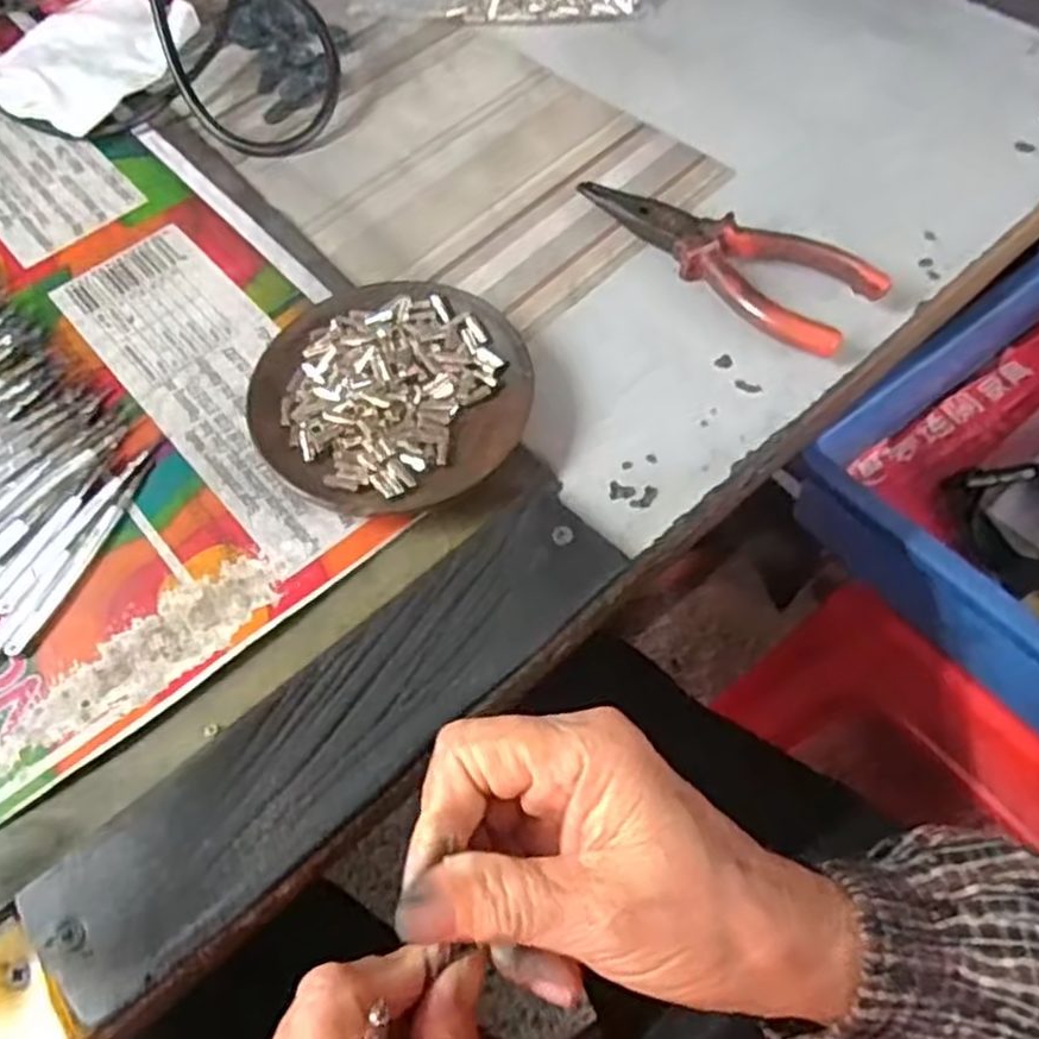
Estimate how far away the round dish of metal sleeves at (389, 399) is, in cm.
36.4
